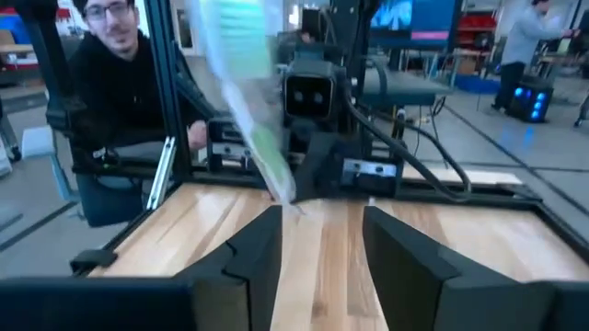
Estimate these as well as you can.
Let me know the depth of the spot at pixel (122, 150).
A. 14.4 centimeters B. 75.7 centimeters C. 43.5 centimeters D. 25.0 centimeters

B. 75.7 centimeters

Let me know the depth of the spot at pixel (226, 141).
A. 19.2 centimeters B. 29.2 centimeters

B. 29.2 centimeters

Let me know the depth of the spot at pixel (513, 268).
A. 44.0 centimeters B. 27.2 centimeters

A. 44.0 centimeters

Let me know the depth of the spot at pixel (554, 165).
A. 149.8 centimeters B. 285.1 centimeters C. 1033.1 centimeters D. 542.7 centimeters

B. 285.1 centimeters

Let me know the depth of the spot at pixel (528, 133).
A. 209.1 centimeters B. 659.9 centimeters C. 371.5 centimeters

C. 371.5 centimeters

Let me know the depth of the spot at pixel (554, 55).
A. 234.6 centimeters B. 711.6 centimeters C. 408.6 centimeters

C. 408.6 centimeters

